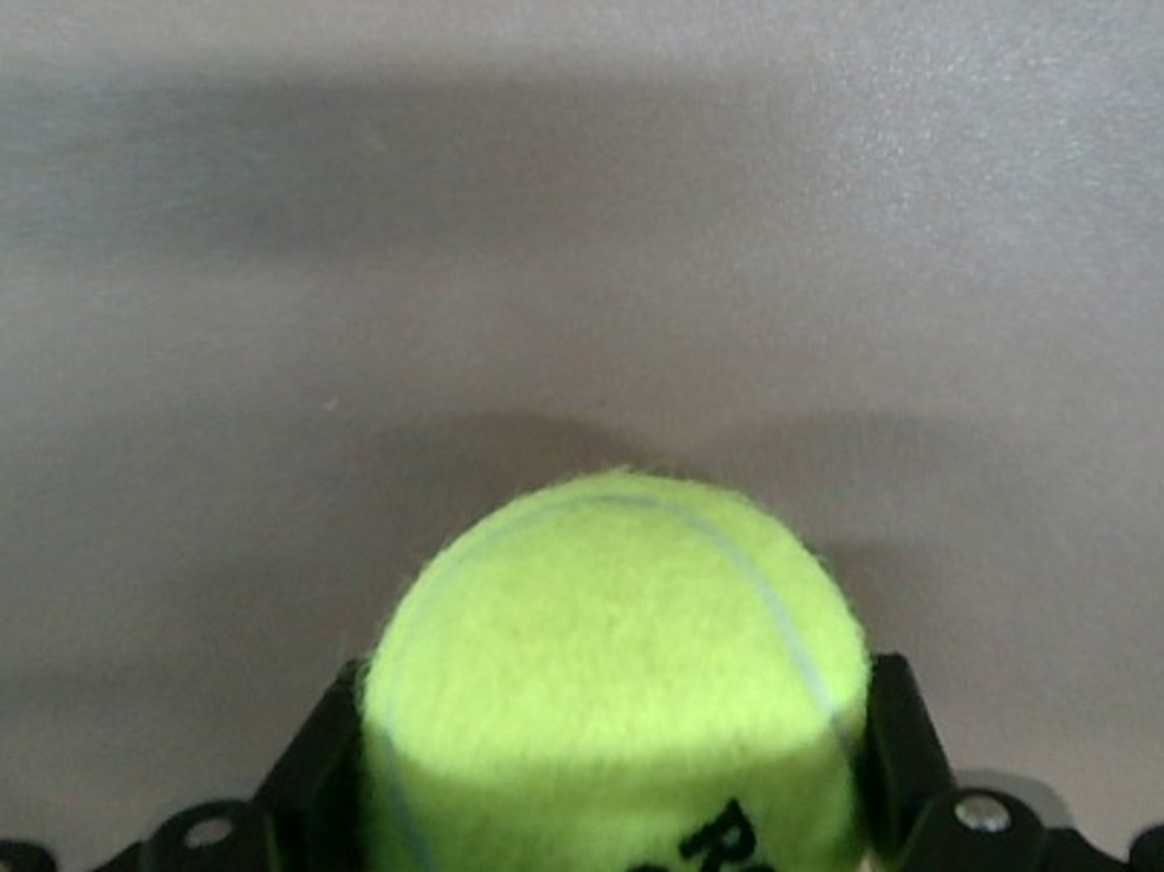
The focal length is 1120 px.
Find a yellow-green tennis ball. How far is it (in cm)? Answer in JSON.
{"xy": [613, 697], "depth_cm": 12.3}
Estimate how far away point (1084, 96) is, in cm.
17.8
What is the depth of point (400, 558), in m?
0.190
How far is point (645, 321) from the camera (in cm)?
18.4
